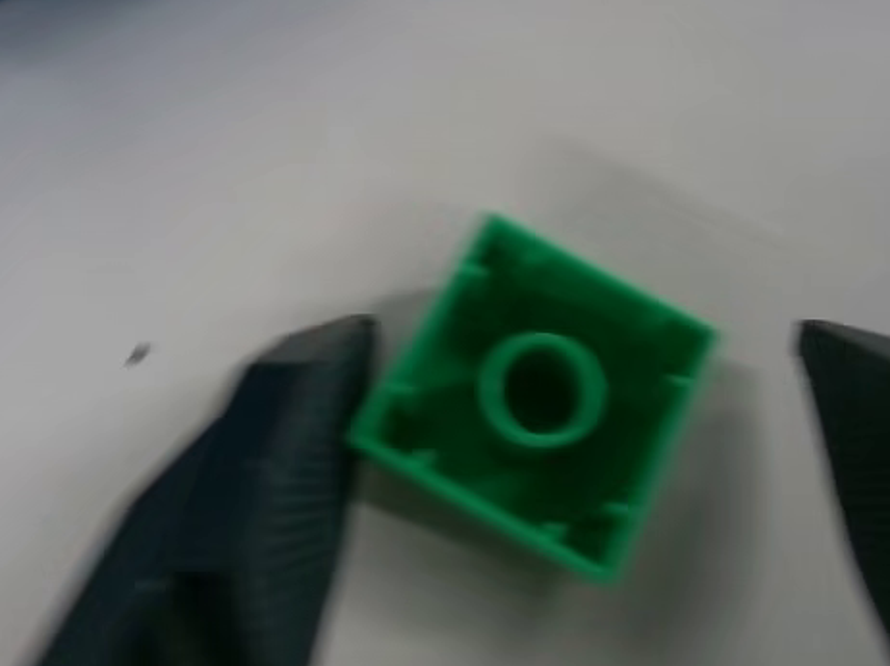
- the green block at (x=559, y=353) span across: 3.2 cm
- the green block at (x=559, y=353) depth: 9.1 cm
